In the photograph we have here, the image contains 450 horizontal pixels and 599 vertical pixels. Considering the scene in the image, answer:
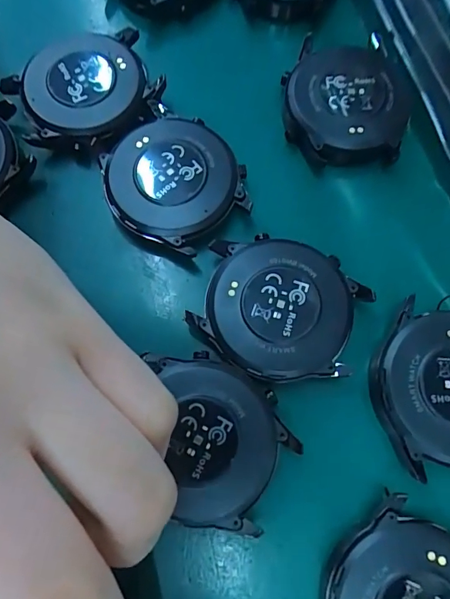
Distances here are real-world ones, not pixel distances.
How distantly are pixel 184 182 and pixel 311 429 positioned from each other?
0.289 feet

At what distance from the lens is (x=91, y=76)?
0.152 m

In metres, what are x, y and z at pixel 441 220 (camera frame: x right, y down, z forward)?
(0.077, -0.028, 0.154)

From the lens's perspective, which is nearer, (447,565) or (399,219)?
(447,565)

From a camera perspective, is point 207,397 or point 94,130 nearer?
point 207,397

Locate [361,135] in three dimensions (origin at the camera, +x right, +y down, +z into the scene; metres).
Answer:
(0.047, -0.056, 0.149)

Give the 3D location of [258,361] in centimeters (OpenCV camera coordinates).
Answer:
(1.0, 1.8, 12.7)

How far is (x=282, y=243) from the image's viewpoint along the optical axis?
0.449 feet

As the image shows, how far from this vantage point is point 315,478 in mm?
129

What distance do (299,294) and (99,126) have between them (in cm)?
8.9

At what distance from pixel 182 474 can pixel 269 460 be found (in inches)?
0.98

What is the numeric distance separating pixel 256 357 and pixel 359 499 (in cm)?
5.3

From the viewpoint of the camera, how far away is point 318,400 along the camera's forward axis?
129 mm

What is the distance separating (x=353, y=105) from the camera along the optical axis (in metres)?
0.150

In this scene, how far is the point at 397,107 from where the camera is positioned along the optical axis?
0.497 feet

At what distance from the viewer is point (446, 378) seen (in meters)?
0.125

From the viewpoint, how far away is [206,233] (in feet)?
0.452

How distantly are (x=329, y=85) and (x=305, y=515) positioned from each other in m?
0.141

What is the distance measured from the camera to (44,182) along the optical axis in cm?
16.0

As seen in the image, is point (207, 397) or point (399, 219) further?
point (399, 219)

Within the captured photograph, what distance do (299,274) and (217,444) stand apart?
2.20 inches
